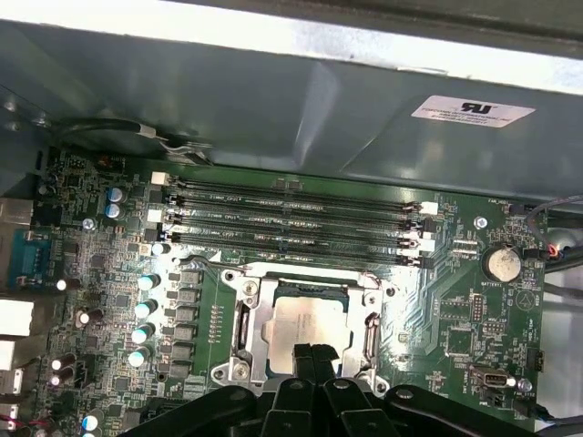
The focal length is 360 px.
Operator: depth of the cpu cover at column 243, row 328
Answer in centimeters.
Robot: 20.2 cm
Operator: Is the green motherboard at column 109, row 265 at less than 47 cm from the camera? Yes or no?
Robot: yes
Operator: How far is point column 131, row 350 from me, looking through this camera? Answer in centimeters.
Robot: 20.2 cm
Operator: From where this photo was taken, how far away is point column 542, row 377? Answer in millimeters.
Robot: 230 mm
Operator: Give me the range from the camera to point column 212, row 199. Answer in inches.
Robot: 8.2 in
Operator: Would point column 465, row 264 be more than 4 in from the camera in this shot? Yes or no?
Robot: yes
